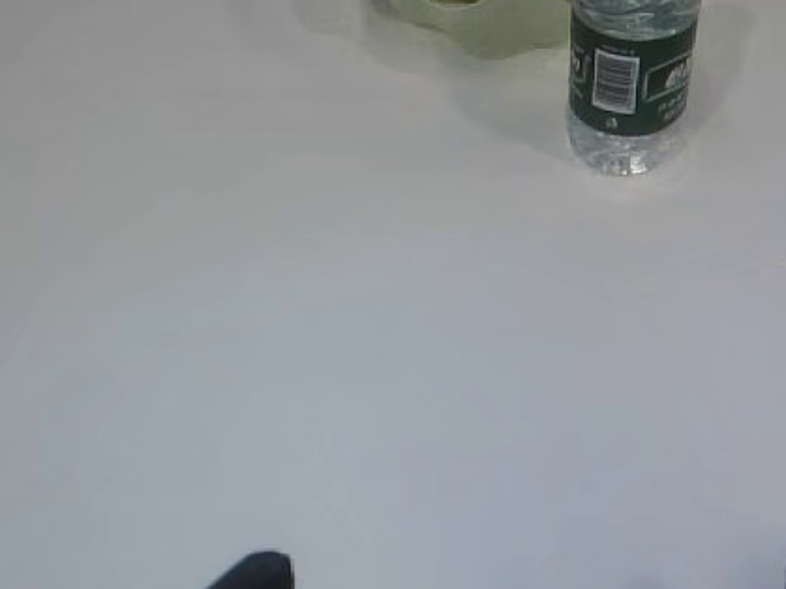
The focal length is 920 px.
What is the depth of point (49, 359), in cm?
41.2
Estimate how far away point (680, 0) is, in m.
0.406
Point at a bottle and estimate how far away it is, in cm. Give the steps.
Position in the image: (638, 0)
Edges: (571, 58), (690, 66)
Apparent size = √((690 - 571)² + (66 - 58)²) = 119 px
Physical size ≈ 5.7 cm
Depth = focal length × physical size / apparent size = 920 × 5.7 / 119 = 44.1 cm
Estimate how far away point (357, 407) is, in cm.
39.5
